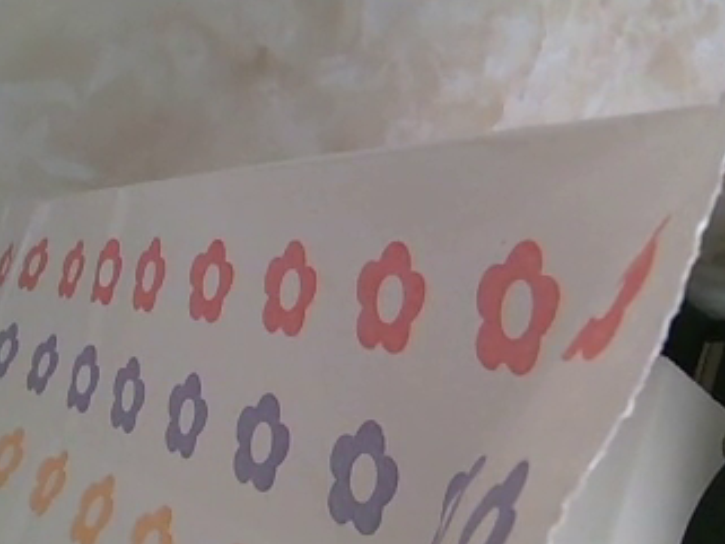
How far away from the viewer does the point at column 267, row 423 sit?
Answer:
Approximately 12.5 cm.
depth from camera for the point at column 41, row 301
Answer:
22.7 cm.
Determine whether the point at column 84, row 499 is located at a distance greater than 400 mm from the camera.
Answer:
No.
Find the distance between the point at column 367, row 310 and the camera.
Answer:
I'd estimate 11.6 cm.
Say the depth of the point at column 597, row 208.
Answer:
That's 9.0 cm.
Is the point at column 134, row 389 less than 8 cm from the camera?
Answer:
No.
